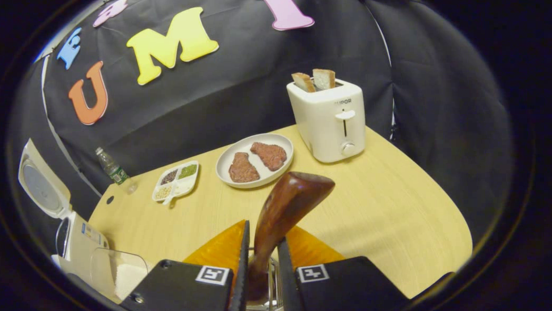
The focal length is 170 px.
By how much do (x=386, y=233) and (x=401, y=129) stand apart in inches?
31.24

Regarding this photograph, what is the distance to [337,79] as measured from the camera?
333 mm

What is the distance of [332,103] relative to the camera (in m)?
0.262

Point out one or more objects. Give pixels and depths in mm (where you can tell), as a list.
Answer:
- toaster (328, 119): 280 mm
- open rice cooker (73, 231)
- pale wooden table (384, 210): 221 mm
- seasoning tray (176, 180): 432 mm

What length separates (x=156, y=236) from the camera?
0.274 metres

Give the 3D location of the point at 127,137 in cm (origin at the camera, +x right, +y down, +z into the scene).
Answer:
(-64.2, -9.4, 52.1)

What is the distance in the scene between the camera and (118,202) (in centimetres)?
41.7

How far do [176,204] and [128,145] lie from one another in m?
0.481

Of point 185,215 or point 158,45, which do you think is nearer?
point 185,215

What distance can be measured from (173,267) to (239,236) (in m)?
0.064

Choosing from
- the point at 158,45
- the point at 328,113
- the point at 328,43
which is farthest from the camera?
the point at 328,43

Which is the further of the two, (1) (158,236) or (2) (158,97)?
(2) (158,97)

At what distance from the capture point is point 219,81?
1.713ft

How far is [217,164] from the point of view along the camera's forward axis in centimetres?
41.8

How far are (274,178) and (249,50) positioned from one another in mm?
502

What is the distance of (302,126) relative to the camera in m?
0.388

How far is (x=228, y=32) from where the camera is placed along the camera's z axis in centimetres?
43.6

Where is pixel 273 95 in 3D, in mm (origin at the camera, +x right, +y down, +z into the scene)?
(-5, -249, 587)
